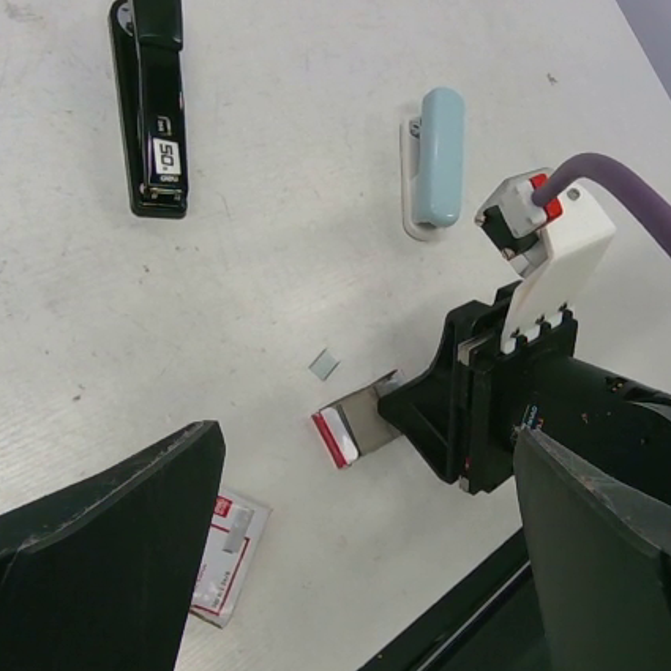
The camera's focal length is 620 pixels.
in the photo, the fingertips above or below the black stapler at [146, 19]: below
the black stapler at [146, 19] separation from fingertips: 31.3 centimeters
